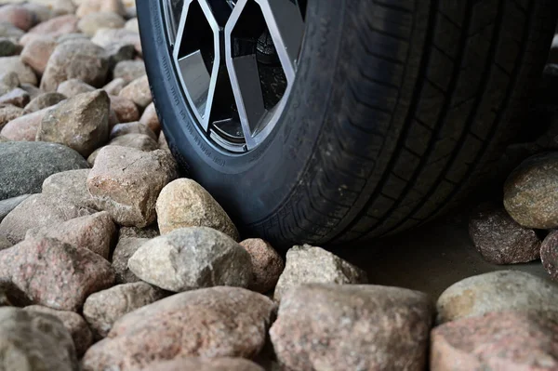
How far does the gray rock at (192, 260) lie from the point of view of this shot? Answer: Roughly 41.8 in.
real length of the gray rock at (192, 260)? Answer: Roughly 5.1 in at its longest.
